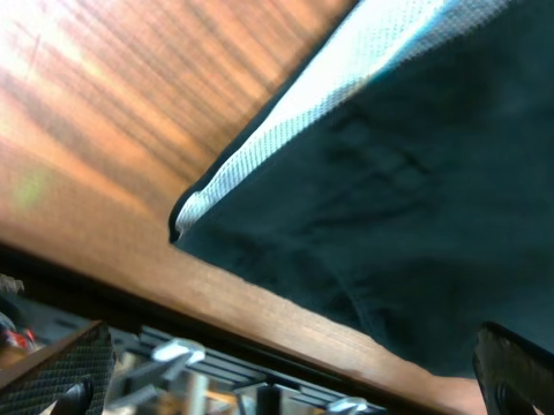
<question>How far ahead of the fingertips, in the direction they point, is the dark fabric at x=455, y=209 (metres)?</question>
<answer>0.088</answer>
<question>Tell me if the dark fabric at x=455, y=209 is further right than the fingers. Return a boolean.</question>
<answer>True</answer>
